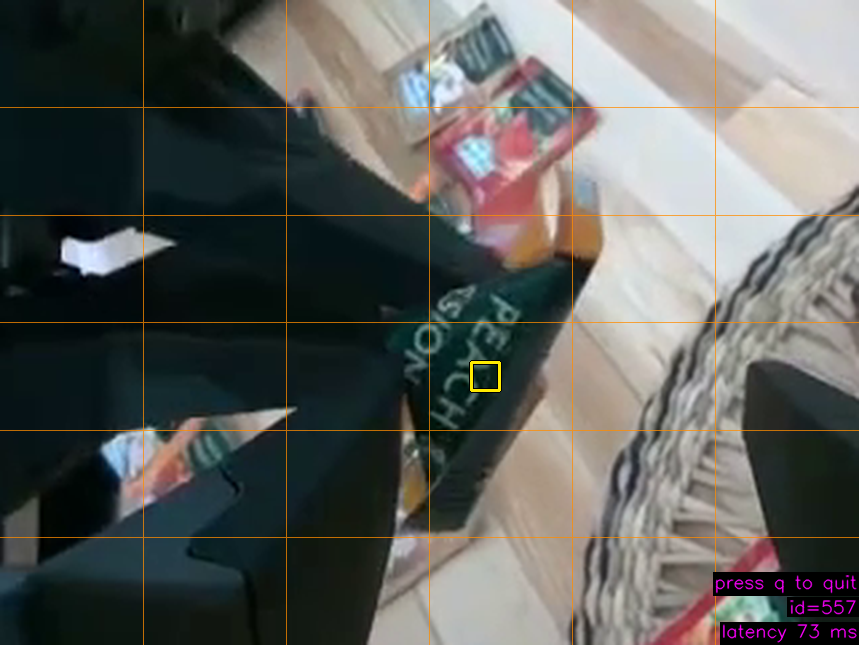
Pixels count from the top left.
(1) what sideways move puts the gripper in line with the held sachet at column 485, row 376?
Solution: 0.5 inches left, roughly.
